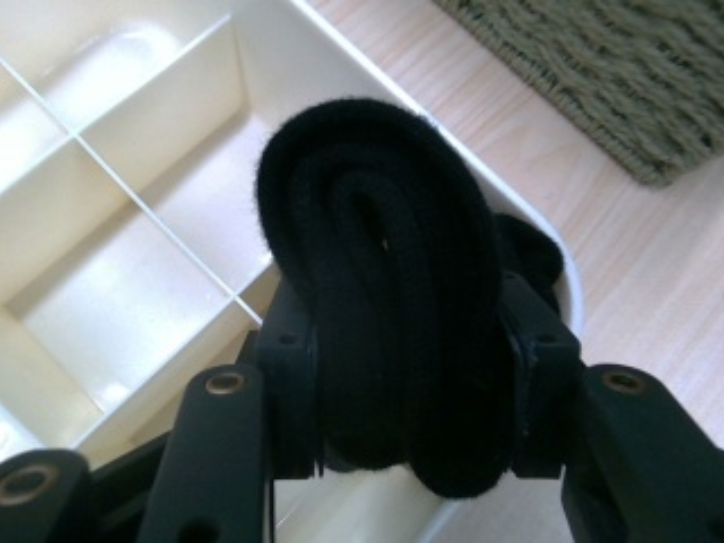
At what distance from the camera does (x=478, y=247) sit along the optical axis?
0.232ft

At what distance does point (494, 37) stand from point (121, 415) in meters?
0.195

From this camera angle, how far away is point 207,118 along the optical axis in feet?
0.571

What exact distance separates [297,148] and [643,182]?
0.616 feet

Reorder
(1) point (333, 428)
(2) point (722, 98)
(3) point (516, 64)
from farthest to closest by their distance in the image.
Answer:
(3) point (516, 64) > (2) point (722, 98) > (1) point (333, 428)

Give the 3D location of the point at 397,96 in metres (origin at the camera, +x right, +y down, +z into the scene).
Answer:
(0.008, -0.041, 0.114)

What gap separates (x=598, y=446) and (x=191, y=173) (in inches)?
6.35

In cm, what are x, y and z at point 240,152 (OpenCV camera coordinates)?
(-4.6, -4.5, 18.5)

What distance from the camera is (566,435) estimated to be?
0.249ft

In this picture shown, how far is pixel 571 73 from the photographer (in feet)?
0.626

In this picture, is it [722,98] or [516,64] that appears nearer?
[722,98]

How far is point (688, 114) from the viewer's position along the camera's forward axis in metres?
0.171

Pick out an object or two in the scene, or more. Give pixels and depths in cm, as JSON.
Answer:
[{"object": "rolled black sock", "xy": [392, 281], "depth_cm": 7.1}]

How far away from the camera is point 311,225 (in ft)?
0.231

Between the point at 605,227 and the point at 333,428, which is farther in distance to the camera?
the point at 605,227

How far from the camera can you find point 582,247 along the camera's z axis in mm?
198

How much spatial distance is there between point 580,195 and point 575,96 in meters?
0.040

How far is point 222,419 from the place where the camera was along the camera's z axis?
0.206 ft
